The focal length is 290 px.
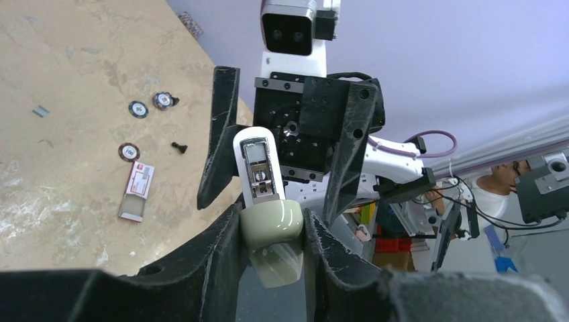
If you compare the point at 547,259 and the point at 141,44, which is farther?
the point at 547,259

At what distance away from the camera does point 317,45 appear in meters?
0.255

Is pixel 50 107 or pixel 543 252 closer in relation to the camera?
pixel 50 107

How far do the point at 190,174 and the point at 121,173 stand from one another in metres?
0.146

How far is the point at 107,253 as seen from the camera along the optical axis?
1.572 ft

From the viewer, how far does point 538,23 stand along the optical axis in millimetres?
581

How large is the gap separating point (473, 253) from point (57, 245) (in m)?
3.033

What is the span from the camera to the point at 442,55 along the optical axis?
66.4cm

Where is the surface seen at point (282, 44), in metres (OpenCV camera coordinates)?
(-0.005, -0.104, 0.251)

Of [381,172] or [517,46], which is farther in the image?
[517,46]

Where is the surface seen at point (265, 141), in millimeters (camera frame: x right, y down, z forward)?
(-12, -12, 151)

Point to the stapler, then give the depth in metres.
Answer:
(258,171), 0.144 metres

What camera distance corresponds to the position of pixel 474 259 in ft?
8.380

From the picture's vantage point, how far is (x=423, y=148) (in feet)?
1.729

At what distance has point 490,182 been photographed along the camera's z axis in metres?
1.131

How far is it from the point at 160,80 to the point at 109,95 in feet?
0.433

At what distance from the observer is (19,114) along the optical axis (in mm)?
450

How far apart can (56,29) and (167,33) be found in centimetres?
25.1
